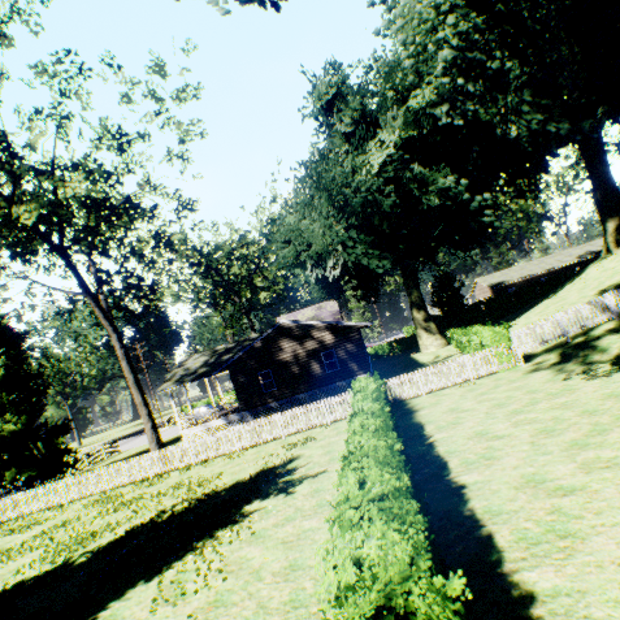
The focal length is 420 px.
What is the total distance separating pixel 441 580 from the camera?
3548 mm

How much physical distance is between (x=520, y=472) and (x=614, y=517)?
2633mm

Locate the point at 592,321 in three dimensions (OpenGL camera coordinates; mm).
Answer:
(13744, -628, -19583)

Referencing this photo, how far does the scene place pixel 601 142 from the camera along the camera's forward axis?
32.7m

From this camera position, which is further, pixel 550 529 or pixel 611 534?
pixel 550 529

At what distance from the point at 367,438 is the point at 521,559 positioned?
3.79 meters

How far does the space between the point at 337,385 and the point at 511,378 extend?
47.3ft

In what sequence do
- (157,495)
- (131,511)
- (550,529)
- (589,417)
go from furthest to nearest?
(157,495) > (131,511) > (589,417) > (550,529)

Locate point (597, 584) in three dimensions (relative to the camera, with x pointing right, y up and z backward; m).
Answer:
(3.71, -3.55, -5.00)

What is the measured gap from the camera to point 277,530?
1000 centimetres

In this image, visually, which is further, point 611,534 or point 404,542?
point 611,534

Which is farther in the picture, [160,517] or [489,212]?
[489,212]

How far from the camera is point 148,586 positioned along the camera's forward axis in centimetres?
928

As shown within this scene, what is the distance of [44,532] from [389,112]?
103 feet

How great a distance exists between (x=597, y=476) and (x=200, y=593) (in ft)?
26.8

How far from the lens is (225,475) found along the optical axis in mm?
17632

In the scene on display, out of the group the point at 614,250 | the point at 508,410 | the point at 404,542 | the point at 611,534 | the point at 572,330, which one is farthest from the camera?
the point at 614,250

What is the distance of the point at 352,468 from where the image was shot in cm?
747

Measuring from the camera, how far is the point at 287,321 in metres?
30.6

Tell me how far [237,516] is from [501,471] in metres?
7.43

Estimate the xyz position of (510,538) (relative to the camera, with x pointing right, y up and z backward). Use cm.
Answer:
(334, -383, -656)

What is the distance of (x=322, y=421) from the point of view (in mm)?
22647

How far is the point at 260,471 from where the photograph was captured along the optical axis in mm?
16153
